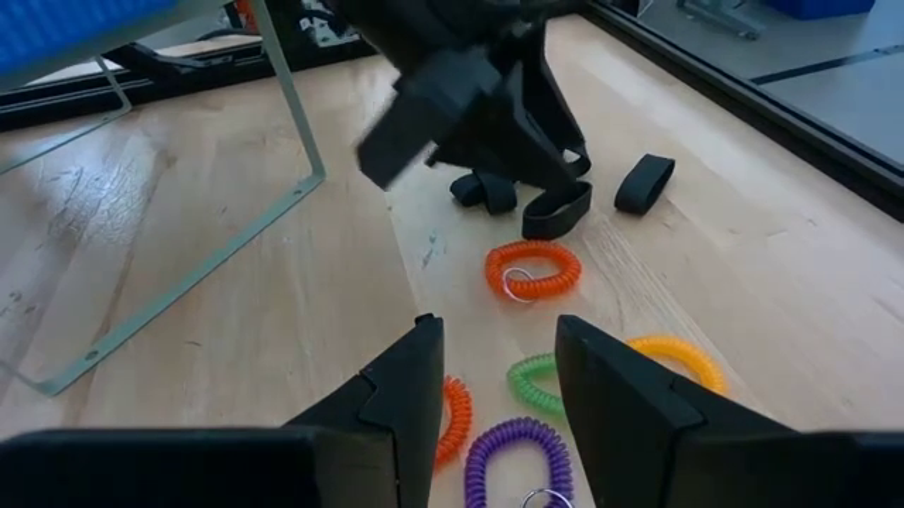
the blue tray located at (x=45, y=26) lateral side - left
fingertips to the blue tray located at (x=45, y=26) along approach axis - 11.0 cm
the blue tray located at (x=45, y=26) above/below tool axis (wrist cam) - up by 7.9 cm
